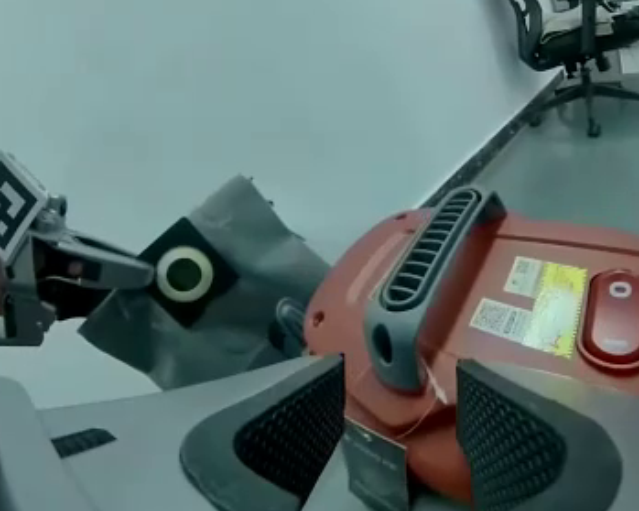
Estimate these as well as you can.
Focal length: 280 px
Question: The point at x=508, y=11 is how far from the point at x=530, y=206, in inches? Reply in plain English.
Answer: Looks like 44.3 inches.

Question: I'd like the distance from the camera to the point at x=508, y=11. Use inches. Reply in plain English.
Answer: Close to 33.8 inches.

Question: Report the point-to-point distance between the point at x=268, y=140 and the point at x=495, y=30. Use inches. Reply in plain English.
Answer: Just about 47.5 inches.

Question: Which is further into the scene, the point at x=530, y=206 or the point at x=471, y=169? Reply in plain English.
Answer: The point at x=471, y=169 is further.

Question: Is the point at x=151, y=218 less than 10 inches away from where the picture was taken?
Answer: No.

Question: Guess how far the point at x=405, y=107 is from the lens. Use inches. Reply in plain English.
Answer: Its depth is about 30.2 inches.

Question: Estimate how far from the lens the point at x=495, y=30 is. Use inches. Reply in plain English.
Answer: 33.6 inches from the camera.

